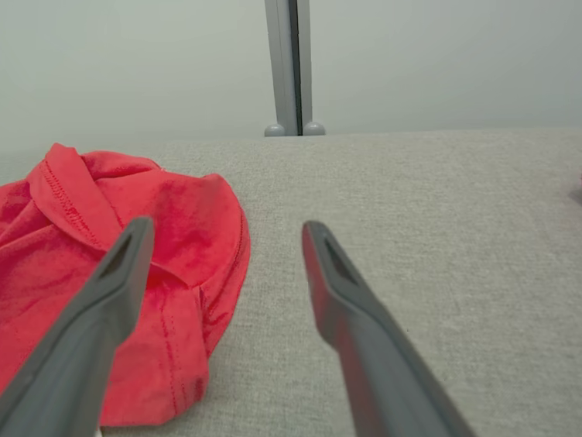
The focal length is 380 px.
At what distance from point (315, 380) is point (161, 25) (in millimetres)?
624

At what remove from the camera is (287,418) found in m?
0.171

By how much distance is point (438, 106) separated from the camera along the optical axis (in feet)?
2.120

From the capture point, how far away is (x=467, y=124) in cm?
65.7

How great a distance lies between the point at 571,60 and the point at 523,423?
1.963ft

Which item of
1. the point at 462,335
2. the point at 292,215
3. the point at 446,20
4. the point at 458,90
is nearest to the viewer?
the point at 462,335

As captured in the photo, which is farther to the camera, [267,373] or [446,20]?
[446,20]

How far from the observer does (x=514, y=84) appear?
2.009 ft

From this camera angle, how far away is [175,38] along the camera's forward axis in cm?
61.5

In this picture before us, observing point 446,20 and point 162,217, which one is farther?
point 446,20

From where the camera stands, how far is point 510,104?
0.631 metres

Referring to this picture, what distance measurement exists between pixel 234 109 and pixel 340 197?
0.447 metres

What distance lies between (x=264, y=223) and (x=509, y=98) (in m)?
0.531

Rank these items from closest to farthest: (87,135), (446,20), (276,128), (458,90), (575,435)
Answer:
(575,435) < (446,20) < (458,90) < (276,128) < (87,135)

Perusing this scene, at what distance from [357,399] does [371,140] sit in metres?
0.344

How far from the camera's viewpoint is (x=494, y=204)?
11.10 inches

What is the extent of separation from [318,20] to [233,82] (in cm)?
17.1

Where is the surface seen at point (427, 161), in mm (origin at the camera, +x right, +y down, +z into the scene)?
(113, -49, 339)

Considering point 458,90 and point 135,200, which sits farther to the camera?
point 458,90

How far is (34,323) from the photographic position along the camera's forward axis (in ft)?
0.579

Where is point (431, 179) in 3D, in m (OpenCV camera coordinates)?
(0.107, -0.031, 0.313)

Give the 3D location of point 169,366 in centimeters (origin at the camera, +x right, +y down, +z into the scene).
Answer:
(-5.3, 6.5, 16.2)

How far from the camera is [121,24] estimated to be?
0.607 meters
